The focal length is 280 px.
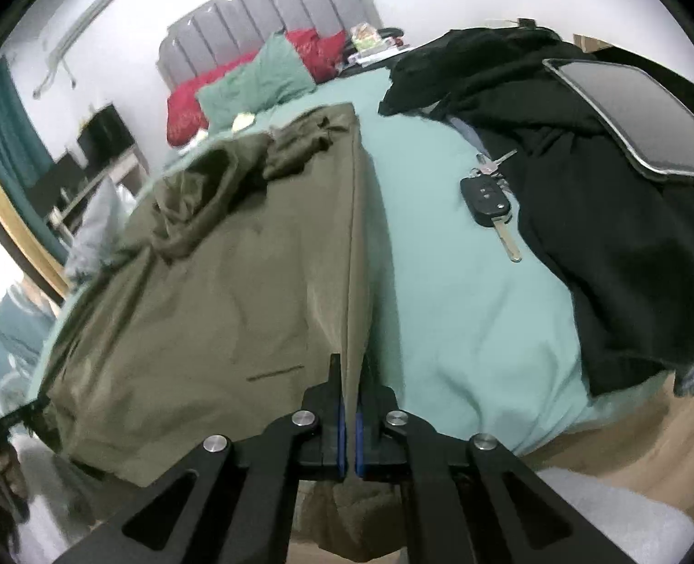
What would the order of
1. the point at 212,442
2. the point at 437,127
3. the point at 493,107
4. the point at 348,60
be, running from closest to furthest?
the point at 212,442
the point at 493,107
the point at 437,127
the point at 348,60

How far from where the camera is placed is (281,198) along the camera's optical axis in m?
0.305

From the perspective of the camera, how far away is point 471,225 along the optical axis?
8.57 inches

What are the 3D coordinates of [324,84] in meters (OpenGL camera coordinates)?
(-0.099, 0.873, -1.018)

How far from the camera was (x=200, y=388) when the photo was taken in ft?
0.573

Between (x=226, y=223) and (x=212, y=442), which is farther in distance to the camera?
(x=226, y=223)

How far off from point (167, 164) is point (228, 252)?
1403mm

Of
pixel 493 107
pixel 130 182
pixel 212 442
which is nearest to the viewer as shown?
pixel 212 442

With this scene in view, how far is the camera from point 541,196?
188 millimetres

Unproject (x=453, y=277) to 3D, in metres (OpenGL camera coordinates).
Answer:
(0.076, 0.003, -0.192)

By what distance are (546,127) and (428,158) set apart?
150 millimetres

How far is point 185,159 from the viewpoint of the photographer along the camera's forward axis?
0.998 metres

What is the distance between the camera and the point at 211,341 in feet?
0.679

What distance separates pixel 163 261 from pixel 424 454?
375 millimetres

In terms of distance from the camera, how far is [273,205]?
0.990ft

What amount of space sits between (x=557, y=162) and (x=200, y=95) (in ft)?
5.362

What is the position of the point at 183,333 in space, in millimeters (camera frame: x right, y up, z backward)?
(-149, -46, -221)

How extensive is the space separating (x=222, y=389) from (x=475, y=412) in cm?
16.4

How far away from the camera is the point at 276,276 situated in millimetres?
229

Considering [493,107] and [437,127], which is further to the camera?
[437,127]

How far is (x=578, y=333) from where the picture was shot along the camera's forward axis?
130 mm

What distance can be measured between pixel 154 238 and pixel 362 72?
1155 millimetres
